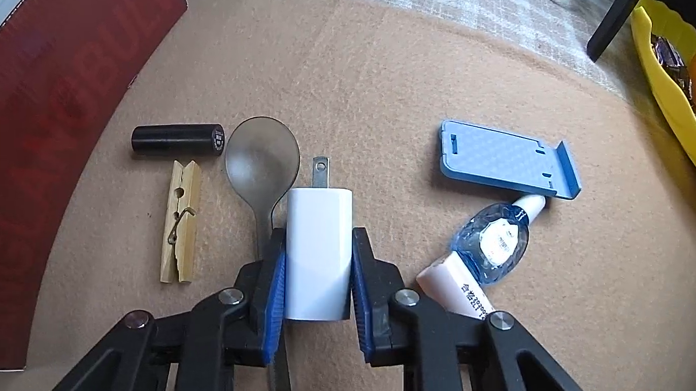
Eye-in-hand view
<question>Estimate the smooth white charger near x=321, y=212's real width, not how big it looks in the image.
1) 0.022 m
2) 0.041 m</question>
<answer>1) 0.022 m</answer>
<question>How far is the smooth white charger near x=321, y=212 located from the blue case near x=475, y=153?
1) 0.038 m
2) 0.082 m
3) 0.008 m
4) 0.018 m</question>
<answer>2) 0.082 m</answer>
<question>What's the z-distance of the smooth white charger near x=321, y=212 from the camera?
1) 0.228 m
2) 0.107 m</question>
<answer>2) 0.107 m</answer>
